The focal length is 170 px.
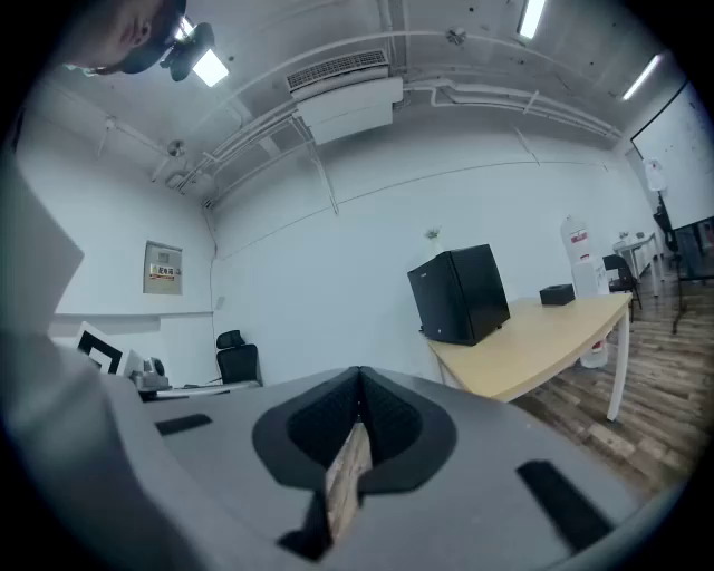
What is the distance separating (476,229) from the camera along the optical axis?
1.339 m

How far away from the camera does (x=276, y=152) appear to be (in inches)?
64.46

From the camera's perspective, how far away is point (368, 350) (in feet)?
4.649

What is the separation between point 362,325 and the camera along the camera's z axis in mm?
1443

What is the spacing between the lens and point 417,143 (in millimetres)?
1495

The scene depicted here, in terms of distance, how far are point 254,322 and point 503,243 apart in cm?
263.7

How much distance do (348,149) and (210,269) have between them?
2209 millimetres

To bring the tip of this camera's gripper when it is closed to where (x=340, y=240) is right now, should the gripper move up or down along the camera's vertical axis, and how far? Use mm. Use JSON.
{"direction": "up", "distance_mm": 476}

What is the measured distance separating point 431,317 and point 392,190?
48.82 inches

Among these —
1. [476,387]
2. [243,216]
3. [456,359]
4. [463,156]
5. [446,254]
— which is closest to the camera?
[476,387]

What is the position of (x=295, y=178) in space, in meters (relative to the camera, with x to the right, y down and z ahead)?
(-0.763, -1.224, 1.667)

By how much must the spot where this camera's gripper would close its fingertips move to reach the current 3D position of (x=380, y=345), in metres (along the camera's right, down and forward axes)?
(0.174, 0.463, 1.298)

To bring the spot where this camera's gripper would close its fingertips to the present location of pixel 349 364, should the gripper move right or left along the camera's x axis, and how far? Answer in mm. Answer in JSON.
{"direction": "left", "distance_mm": 101}

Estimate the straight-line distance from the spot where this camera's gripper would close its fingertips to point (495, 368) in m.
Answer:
0.617

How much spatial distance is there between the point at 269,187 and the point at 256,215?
37.9 cm

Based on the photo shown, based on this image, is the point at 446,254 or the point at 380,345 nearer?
the point at 446,254

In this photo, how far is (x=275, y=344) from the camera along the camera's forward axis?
1.566m

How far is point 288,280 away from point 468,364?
157.3 cm

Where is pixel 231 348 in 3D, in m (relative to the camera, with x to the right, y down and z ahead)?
(-1.448, 0.701, 1.535)

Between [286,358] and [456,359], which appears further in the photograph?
[286,358]

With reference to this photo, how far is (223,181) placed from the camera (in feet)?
5.658

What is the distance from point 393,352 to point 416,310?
0.418m

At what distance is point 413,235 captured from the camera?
4.696ft

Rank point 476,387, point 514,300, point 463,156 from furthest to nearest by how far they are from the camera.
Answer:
point 463,156 → point 514,300 → point 476,387

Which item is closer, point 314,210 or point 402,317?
point 402,317

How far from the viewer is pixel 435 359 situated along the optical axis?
1.292 m

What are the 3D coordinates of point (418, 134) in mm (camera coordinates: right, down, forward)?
(663, -1755, 1505)
